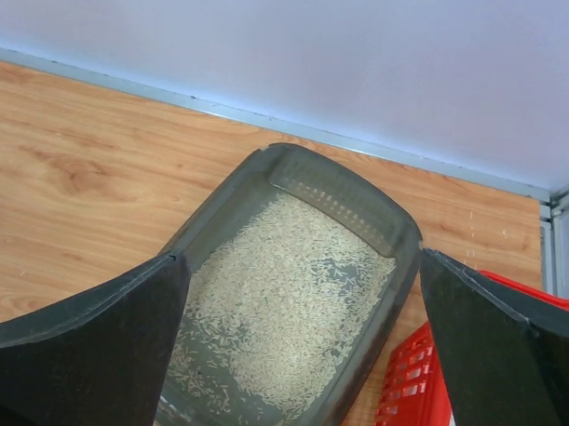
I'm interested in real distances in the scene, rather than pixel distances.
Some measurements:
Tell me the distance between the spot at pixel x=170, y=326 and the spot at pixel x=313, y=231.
Roughly 42.6 cm.
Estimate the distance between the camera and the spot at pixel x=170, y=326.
Roughly 13.5 cm.
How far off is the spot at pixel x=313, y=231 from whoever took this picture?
Roughly 55.3 cm.
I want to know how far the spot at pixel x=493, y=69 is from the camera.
Roughly 45.9 cm.
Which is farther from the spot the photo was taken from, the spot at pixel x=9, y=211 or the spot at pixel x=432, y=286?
The spot at pixel x=9, y=211.
